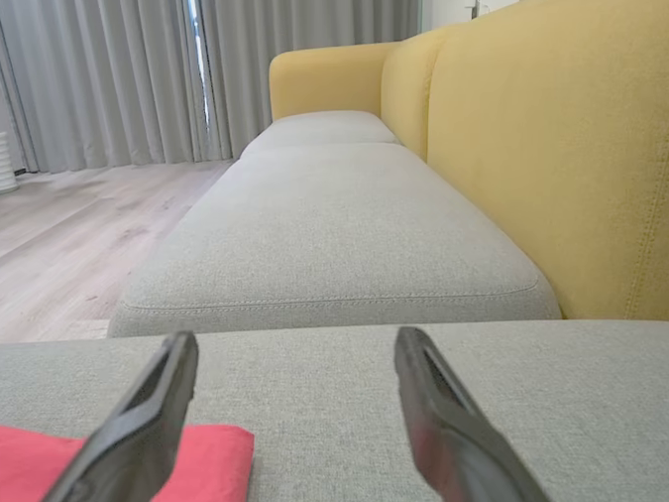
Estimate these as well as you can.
point [522, 93]/point [372, 4] closer to camera ... point [522, 93]
point [180, 143]/point [416, 71] closer to camera ... point [416, 71]
point [545, 309]/point [219, 16] closer to camera ... point [545, 309]
point [146, 100] depth (from camera) (metres) ... 3.5
Euclidean distance point [545, 309] to point [180, 143] (metres) ... 3.4
